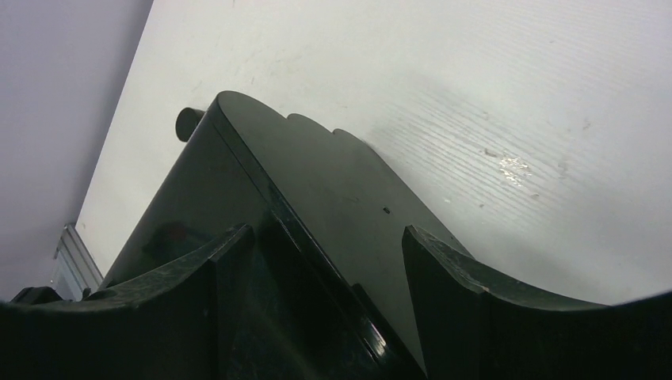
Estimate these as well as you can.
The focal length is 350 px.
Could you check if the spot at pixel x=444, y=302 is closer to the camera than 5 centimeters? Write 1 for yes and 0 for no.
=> 0
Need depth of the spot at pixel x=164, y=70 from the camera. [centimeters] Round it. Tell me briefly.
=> From where the picture was taken, the spot at pixel x=164, y=70 is about 52 centimeters away.
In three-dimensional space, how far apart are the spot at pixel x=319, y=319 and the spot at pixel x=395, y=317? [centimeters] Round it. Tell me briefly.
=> From the spot at pixel x=319, y=319 to the spot at pixel x=395, y=317 it is 3 centimeters.
